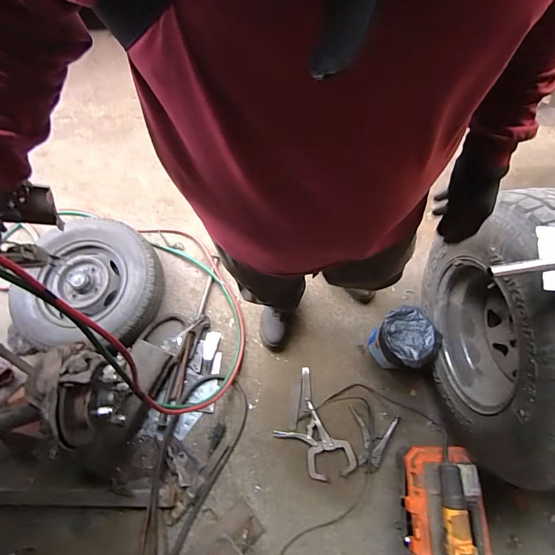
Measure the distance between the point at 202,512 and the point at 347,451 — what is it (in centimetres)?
51.4

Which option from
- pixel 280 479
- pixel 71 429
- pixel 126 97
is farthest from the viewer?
pixel 126 97

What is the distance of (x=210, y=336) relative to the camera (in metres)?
1.337

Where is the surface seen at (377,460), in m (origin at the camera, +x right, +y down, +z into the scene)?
(0.336, 0.613, 1.198)

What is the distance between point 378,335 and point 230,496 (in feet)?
2.372

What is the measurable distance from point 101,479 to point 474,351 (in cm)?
127.8

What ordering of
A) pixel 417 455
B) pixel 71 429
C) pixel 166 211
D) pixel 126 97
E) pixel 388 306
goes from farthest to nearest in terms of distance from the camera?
pixel 126 97, pixel 166 211, pixel 388 306, pixel 417 455, pixel 71 429

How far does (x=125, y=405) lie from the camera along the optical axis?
3.813ft

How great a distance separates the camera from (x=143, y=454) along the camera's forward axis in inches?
47.43

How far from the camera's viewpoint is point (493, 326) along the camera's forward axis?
3.635 feet

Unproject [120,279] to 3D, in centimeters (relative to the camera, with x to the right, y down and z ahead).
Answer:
(-58.2, 0.7, 131.0)

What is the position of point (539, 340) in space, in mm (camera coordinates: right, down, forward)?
(514, 124, 696)

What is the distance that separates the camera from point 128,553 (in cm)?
107.2

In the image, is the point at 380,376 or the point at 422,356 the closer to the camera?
the point at 422,356

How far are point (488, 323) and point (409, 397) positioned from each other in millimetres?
376

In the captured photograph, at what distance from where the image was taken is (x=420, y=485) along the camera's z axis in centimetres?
101.5

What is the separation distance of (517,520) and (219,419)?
3.392 ft

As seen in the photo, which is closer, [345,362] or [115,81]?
[345,362]

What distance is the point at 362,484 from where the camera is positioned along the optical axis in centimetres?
117.2

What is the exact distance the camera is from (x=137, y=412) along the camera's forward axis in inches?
46.83

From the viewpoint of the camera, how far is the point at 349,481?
3.844 ft

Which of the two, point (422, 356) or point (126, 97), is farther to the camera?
point (126, 97)

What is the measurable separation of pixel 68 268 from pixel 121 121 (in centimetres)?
79.5
